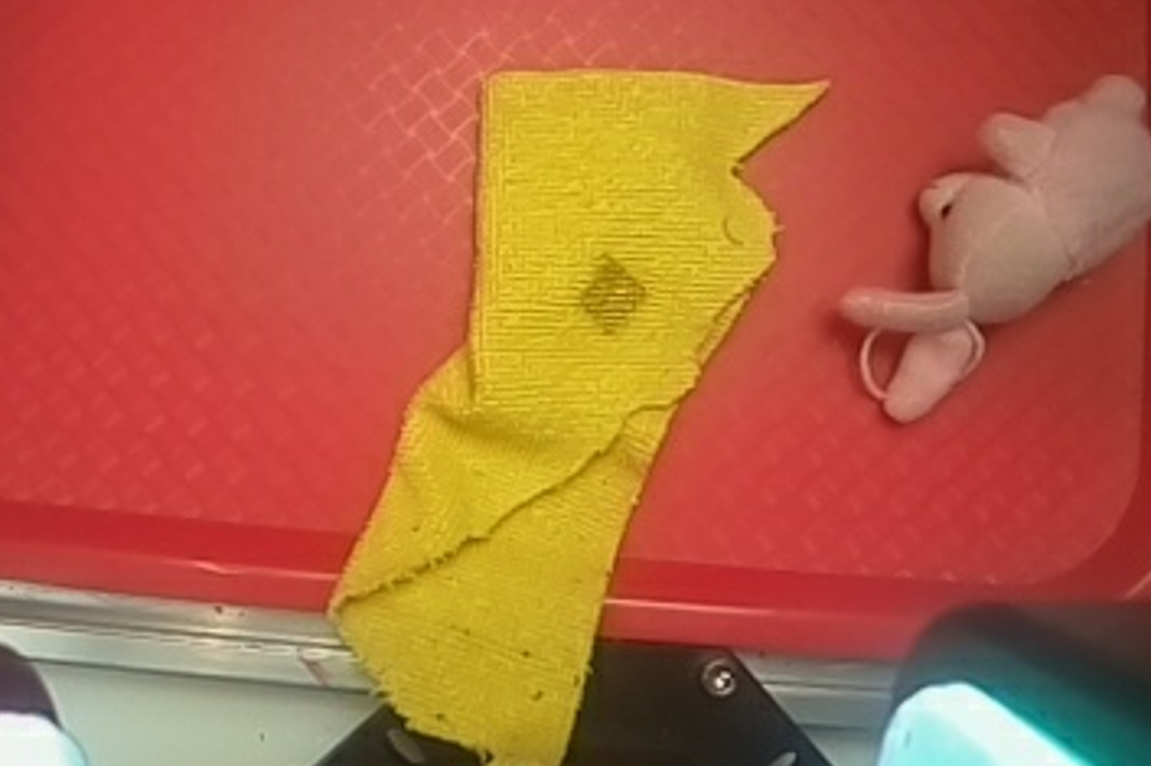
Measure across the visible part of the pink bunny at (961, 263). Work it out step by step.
Real size ≈ 9.4 cm
Edges: (861, 347), (1147, 110)
Size in the image = √((1147 − 861)² + (347 − 110)²) = 371 px
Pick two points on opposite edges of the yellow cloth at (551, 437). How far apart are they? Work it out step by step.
Real size ≈ 18.0 cm
Edges: (461, 745), (658, 73)
Size in the image = √((658 − 461)² + (745 − 73)²) = 700 px
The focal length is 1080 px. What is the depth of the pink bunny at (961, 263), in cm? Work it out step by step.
Depth = focal length × real size ÷ size in the image = 1080 × 9.4 ÷ 371 = 27.4 cm
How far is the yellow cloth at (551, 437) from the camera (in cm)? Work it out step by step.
Depth = focal length × real size ÷ size in the image = 1080 × 18.0 ÷ 700 = 27.8 cm
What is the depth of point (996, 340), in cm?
28.6
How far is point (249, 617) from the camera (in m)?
0.285
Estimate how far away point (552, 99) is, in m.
0.285
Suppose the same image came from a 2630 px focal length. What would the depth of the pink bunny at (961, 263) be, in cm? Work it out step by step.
Depth = focal length × real size ÷ size in the image = 2630 × 9.4 ÷ 371 = 66.6 cm
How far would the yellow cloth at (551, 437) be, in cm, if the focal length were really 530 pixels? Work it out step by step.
Depth = focal length × real size ÷ size in the image = 530 × 18.0 ÷ 700 = 13.6 cm
